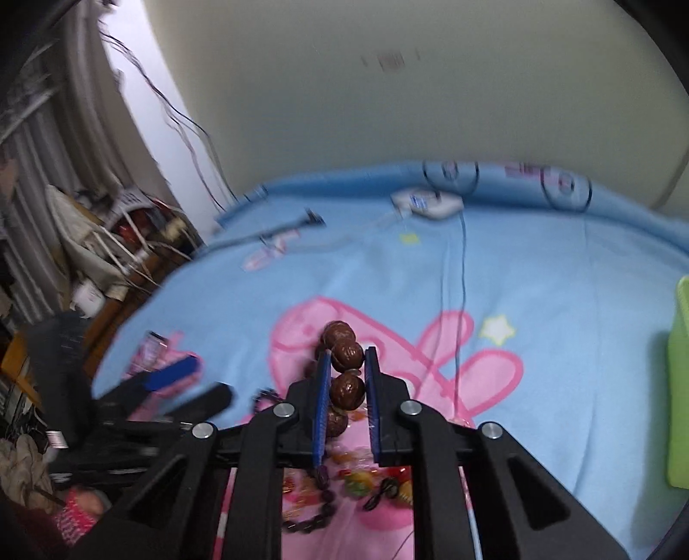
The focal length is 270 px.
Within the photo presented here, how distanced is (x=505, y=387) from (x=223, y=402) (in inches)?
7.17

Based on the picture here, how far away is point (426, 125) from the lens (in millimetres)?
293

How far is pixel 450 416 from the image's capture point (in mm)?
146

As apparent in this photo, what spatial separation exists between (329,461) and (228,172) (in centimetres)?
70.4

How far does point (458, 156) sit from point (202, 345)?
409 millimetres

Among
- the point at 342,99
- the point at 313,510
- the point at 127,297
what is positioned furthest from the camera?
the point at 127,297

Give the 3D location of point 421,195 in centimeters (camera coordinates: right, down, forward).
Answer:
(10.5, -13.8, 34.3)

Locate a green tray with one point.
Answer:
(680, 387)

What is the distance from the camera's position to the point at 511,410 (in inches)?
5.19

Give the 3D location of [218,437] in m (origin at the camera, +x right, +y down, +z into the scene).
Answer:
(-0.038, 0.043, 0.064)

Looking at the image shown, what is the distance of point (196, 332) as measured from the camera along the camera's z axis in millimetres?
301

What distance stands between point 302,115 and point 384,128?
0.155 metres

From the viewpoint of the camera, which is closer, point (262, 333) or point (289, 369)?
point (289, 369)

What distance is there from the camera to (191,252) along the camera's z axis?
0.658m

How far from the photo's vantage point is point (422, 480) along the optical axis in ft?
0.160

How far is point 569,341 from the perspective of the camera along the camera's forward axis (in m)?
0.143

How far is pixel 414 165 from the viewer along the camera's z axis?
0.340m

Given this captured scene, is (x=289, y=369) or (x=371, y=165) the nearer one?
(x=289, y=369)
